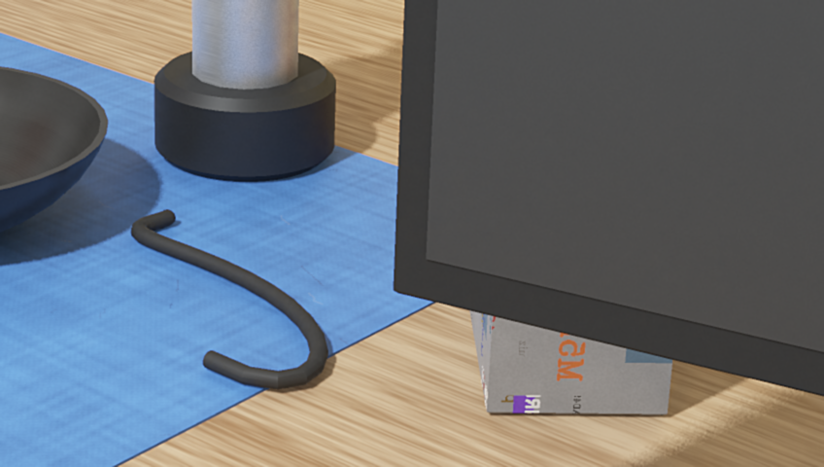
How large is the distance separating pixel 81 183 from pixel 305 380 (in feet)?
0.625

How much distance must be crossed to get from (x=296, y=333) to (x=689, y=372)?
13.2 centimetres

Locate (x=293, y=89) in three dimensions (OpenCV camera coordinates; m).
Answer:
(-0.047, -0.057, 0.816)

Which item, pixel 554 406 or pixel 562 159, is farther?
pixel 554 406

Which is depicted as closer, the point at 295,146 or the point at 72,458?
the point at 72,458

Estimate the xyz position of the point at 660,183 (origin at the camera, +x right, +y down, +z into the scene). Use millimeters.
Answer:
(58, -12, 477)

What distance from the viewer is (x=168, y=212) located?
2.530 ft

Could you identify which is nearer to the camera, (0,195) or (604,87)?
(604,87)

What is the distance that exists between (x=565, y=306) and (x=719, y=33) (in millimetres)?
82

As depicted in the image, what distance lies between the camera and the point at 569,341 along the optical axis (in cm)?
64.0

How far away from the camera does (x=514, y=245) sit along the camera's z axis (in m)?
0.500

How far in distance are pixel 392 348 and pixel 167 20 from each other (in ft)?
1.188

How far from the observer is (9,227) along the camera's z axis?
2.428 feet

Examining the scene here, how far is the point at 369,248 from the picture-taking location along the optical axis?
2.503 feet

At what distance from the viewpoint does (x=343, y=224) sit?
0.783 m

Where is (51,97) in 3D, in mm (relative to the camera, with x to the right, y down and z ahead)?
(-142, -53, 811)

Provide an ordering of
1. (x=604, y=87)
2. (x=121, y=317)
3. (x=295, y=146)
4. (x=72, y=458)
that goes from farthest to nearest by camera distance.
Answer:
(x=295, y=146), (x=121, y=317), (x=72, y=458), (x=604, y=87)

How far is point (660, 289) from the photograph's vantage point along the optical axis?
0.486 meters

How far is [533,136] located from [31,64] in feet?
1.622

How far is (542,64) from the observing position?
1.572 ft

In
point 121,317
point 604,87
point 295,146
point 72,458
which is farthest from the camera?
point 295,146

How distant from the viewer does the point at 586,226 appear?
1.604ft

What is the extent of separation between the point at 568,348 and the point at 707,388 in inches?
2.35
